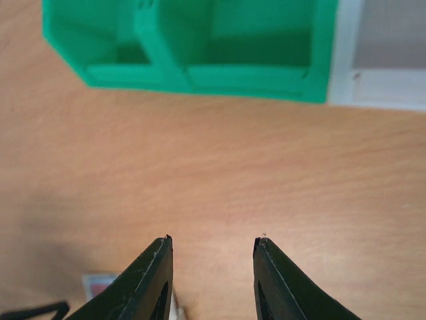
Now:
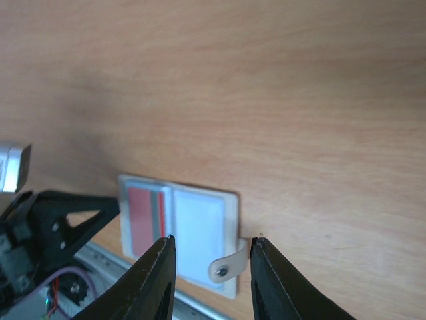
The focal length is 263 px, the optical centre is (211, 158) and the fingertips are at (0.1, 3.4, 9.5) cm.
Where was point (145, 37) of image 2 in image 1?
[80, 166]
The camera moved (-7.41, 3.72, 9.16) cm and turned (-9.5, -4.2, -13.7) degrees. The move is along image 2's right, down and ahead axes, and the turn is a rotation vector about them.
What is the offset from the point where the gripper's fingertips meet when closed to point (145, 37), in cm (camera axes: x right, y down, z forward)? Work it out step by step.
Match in image 1: (80, 166)
Lens distortion: small
Corrected for the turn = (80, 166) rotated by (9.5, 4.2, 13.7) degrees = (108, 94)
Shift in y = 94 - 37 = 57 px
Pixels from centre = 94 - 158 = -64 px
Depth = (focal length * move down - pixels from centre * move ahead) / shift = (263 * 3.72 - (-64) * 9.16) / 57 = (978.36 - (-586.24)) / 57 = 1564.6 / 57 = 27.4 cm
Right of the camera = (x - centre x) * depth / focal length = (145 - 211) * 27.4 / 263 = -6.9 cm
Down from the camera = (y - centre y) * depth / focal length = (37 - 158) * 27.4 / 263 = -12.6 cm
From the fingertips = (right, down, depth) - fingertips = (-6.9, -12.6, 27.4) - (0.1, 3.4, 9.5) = (-7.0, -16.0, 17.9) cm
Between the fingers? no
